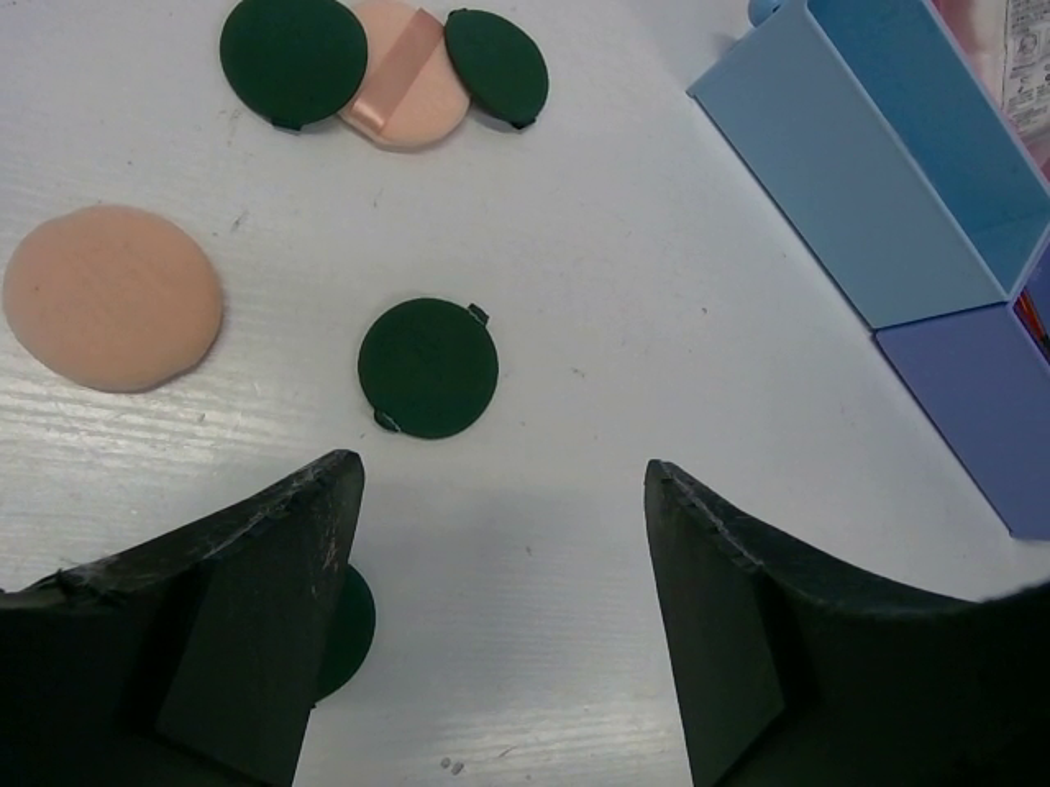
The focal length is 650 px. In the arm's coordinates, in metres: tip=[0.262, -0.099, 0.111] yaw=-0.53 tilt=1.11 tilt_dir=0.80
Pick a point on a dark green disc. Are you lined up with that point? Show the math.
Dark green disc: at (429, 366)
Spot straight below the gripper: (392, 484)
Error right in the image ≈ 0.010 m
Error up in the image ≈ 0.044 m
Image right, in the arm's axes = (cos(yaw), sin(yaw)) = (cos(-0.53), sin(-0.53)) = (0.863, -0.506)
Image up, in the arm's axes = (-sin(yaw), cos(yaw)) = (0.506, 0.863)
Move = error right · image right + error up · image up = 0.010 · (0.863, -0.506) + 0.044 · (0.506, 0.863) = (0.031, 0.033) m
Target = tip + move = (0.262, -0.099) + (0.031, 0.033) = (0.293, -0.066) m
Length of the move = √(0.031² + 0.033²) = 0.045 m
Lined up (within 0.02 m)? 0.045 ≥ 0.02, so no
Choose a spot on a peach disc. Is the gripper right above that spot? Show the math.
Peach disc: at (112, 297)
Spot straight below the gripper: (392, 484)
Error right in the image ≈ -0.094 m
Error up in the image ≈ 0.055 m
Image right, in the arm's axes = (cos(yaw), sin(yaw)) = (cos(-0.53), sin(-0.53)) = (0.863, -0.506)
Image up, in the arm's axes = (-sin(yaw), cos(yaw)) = (0.506, 0.863)
Move = error right · image right + error up · image up = -0.094 · (0.863, -0.506) + 0.055 · (0.506, 0.863) = (-0.053, 0.095) m
Target = tip + move = (0.262, -0.099) + (-0.053, 0.095) = (0.209, -0.004) m
Length of the move = √((-0.053)² + 0.095²) = 0.109 m
Lined up (within 0.02 m)? 0.109 ≥ 0.02, so no
